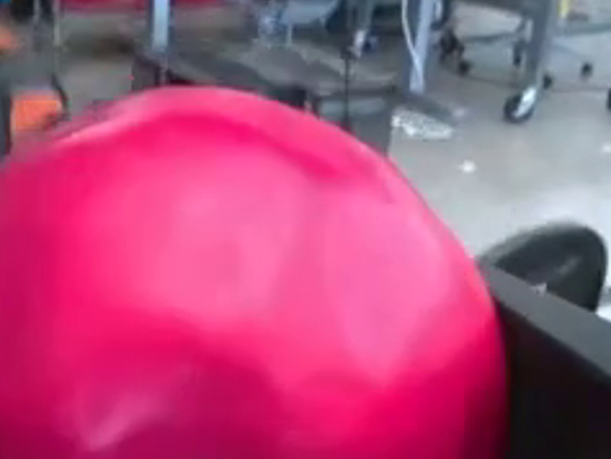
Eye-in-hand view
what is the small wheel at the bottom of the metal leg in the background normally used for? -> rolling furniture around
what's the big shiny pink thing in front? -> it's a smooth, rounded, glossy object that looks like a balloon or ball, but i'm not sure which.
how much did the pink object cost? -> can't tell from the photo
how about the spot @ x=210, y=344, is it farther than 0.04 meters from the camera -> yes
